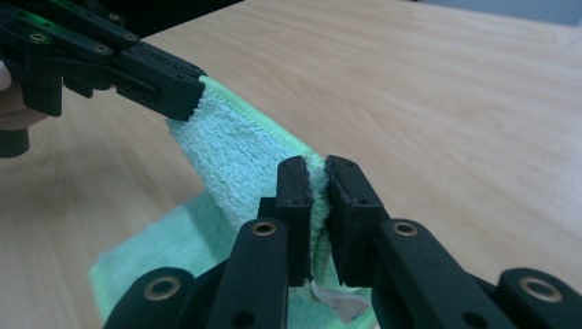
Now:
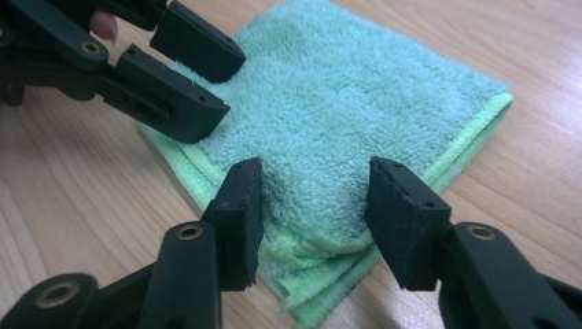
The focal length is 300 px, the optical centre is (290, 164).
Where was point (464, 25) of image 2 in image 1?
[442, 143]
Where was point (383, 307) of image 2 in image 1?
out of view
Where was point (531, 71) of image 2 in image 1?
[498, 191]
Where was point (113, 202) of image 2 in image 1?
hidden
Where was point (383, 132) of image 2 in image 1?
hidden
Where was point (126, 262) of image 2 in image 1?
out of view
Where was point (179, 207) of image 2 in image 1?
hidden
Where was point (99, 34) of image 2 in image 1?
moved
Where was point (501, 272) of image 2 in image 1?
on the gripper
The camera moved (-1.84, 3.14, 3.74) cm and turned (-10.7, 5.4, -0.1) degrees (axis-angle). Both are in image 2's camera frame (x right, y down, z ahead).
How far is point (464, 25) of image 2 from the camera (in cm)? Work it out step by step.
Match in image 1: (442, 143)
Lens distortion: small
Without the rotation = (442, 143) rotated by (10.7, -5.4, 0.1) degrees = (412, 88)
Shift in y = 88 - 25 = 63 px
Pixels from centre = 88 - 164 = -76 px
Depth = (focal length * move down - pixels from centre * move ahead) / shift = (300 * 3.14 - (-76) * 3.74) / 63 = (942 - (-284.24)) / 63 = 1226.24 / 63 = 19.5 cm
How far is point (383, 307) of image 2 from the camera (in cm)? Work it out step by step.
Match in image 1: out of view, so can't triangulate
Depth by eye ~ 9.8 cm
